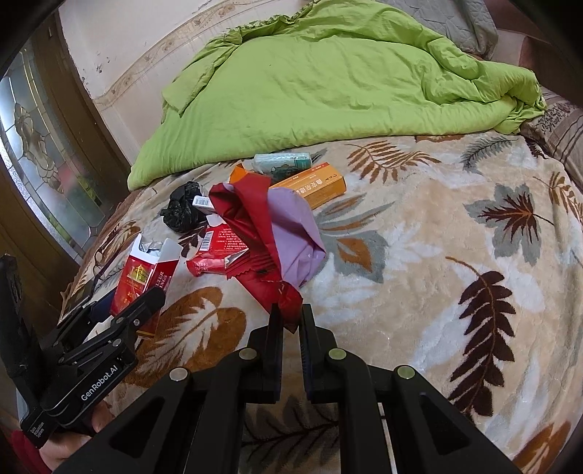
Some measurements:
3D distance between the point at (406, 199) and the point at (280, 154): 17 cm
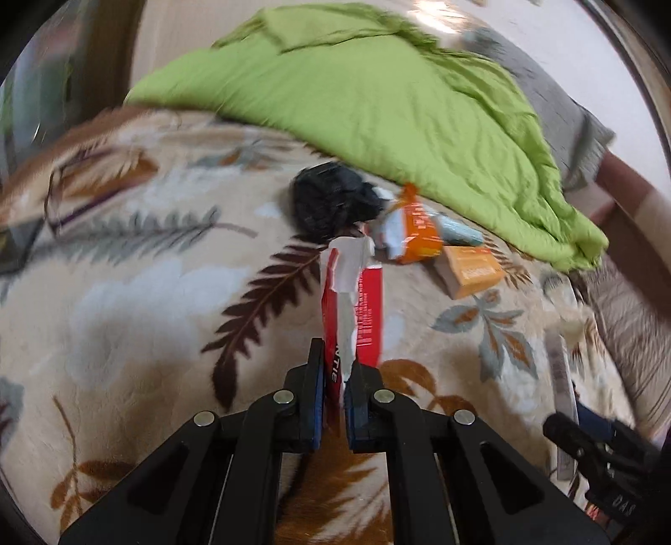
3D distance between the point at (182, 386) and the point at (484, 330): 27 cm
